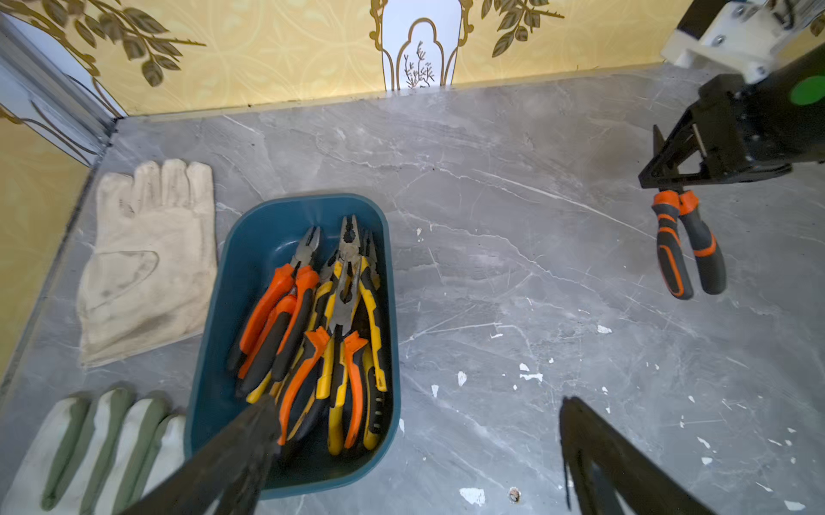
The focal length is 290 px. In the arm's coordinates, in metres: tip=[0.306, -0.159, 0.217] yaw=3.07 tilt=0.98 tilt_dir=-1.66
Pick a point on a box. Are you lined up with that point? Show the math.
Box: at (209, 357)
Going straight down, the gripper lands at: (409, 416)
Offset right in the image ≈ -0.170 m
Offset up in the image ≈ 0.041 m
Image right, in the arm's axes = (cos(yaw), sin(yaw)) = (cos(3.07), sin(3.07)) = (-0.997, 0.072)
Image up, in the arm's axes = (-sin(yaw), cos(yaw)) = (-0.072, -0.997)
Move = offset right × image right + offset up × image up = -0.170 × (-0.997, 0.072) + 0.041 × (-0.072, -0.997) = (0.167, -0.053) m
Target = tip + move = (0.306, -0.159) + (0.167, -0.053) = (0.473, -0.212) m
Length of the move = √(0.167² + (-0.053)²) = 0.175 m
Lined up (within 0.02 m)? 0.175 ≥ 0.02, so no
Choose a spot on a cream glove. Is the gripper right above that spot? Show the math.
Cream glove: at (142, 259)
Going straight down, the gripper lands at: (409, 416)
Offset right in the image ≈ -0.315 m
Offset up in the image ≈ 0.153 m
Image right, in the arm's axes = (cos(yaw), sin(yaw)) = (cos(3.07), sin(3.07)) = (-0.997, 0.072)
Image up, in the arm's axes = (-sin(yaw), cos(yaw)) = (-0.072, -0.997)
Move = offset right × image right + offset up × image up = -0.315 × (-0.997, 0.072) + 0.153 × (-0.072, -0.997) = (0.303, -0.175) m
Target = tip + move = (0.306, -0.159) + (0.303, -0.175) = (0.609, -0.334) m
Length of the move = √(0.303² + (-0.175)²) = 0.350 m
Lined up (within 0.02 m)? 0.350 ≥ 0.02, so no
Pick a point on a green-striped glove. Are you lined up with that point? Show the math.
Green-striped glove: at (89, 446)
Going straight down, the gripper lands at: (409, 416)
Offset right in the image ≈ -0.289 m
Offset up in the image ≈ -0.023 m
Image right, in the arm's axes = (cos(yaw), sin(yaw)) = (cos(3.07), sin(3.07)) = (-0.997, 0.072)
Image up, in the arm's axes = (-sin(yaw), cos(yaw)) = (-0.072, -0.997)
Move = offset right × image right + offset up × image up = -0.289 × (-0.997, 0.072) + (-0.023) × (-0.072, -0.997) = (0.290, 0.002) m
Target = tip + move = (0.306, -0.159) + (0.290, 0.002) = (0.596, -0.157) m
Length of the move = √(0.290² + 0.002²) = 0.290 m
Lined up (within 0.02 m)? 0.290 ≥ 0.02, so no
